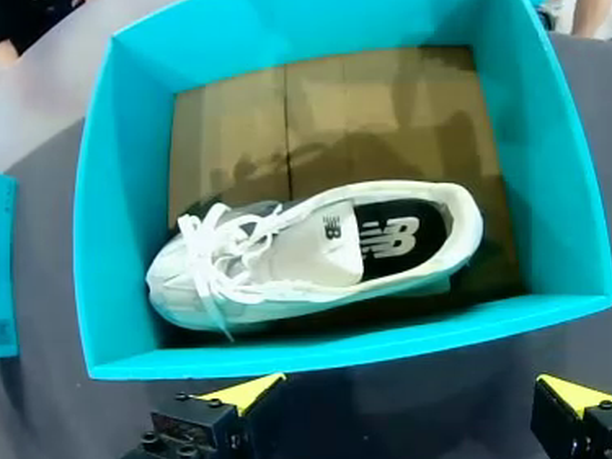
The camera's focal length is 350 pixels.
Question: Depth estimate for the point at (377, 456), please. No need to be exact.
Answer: About 28 cm

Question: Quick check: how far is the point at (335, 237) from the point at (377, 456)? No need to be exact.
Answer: About 23 cm

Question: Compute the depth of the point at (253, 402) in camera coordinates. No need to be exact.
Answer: About 9 cm

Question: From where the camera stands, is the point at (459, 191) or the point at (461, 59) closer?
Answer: The point at (459, 191)

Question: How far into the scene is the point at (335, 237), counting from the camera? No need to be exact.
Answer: About 23 cm

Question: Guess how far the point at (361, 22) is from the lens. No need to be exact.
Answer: About 30 cm

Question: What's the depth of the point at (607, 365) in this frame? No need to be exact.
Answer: About 24 cm

